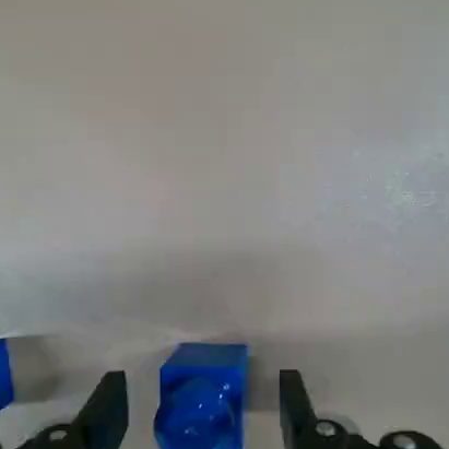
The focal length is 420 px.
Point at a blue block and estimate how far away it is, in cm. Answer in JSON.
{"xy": [199, 420], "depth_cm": 14.3}
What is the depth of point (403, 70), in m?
0.187
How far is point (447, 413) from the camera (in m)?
0.182
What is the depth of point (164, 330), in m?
0.195
